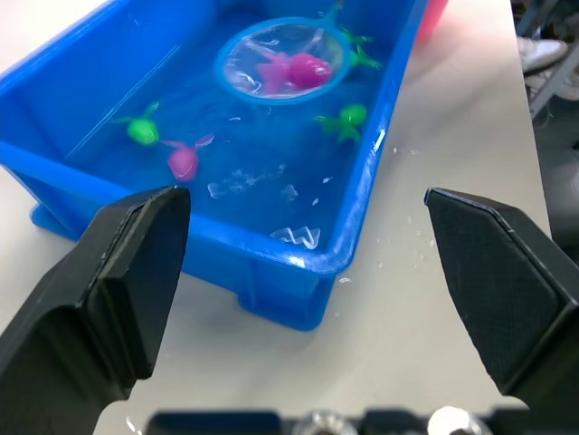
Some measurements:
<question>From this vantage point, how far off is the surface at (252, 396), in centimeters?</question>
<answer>17.8cm</answer>
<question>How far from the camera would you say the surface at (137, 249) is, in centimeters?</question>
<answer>6.2cm</answer>
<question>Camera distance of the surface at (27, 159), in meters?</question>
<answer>0.165m</answer>
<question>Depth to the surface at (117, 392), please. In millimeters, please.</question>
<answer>65mm</answer>
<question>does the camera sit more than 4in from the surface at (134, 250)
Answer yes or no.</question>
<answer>no</answer>
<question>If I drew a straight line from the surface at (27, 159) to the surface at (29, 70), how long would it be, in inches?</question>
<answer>2.3in</answer>
